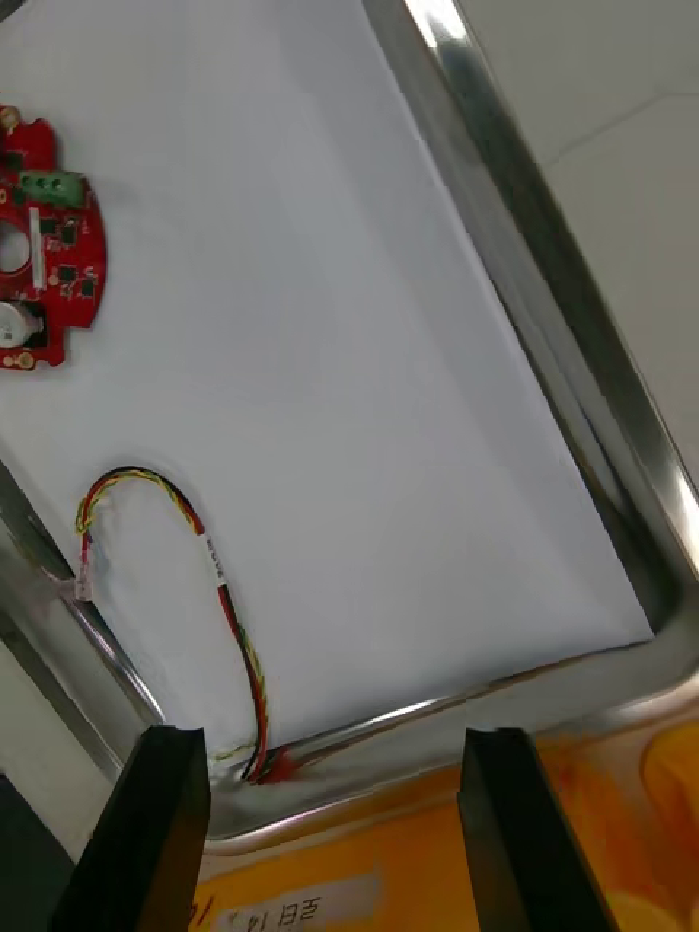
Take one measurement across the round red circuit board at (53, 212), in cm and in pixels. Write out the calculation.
Real size ≈ 8.3 cm
Endpoints: (53, 130), (53, 364)
Apparent size = 364 − 130 = 234 px
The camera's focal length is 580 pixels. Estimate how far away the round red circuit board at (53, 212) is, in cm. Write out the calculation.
Distance from the camera = focal length × real size ÷ apparent size = 580 × 8.3 ÷ 234 = 20.6 cm
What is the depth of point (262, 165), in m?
0.193
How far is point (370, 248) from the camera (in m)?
0.195
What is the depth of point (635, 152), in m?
0.176
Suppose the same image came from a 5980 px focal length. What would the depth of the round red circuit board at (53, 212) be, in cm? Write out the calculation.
Distance from the camera = focal length × real size ÷ apparent size = 5980 × 8.3 ÷ 234 = 212.1 cm
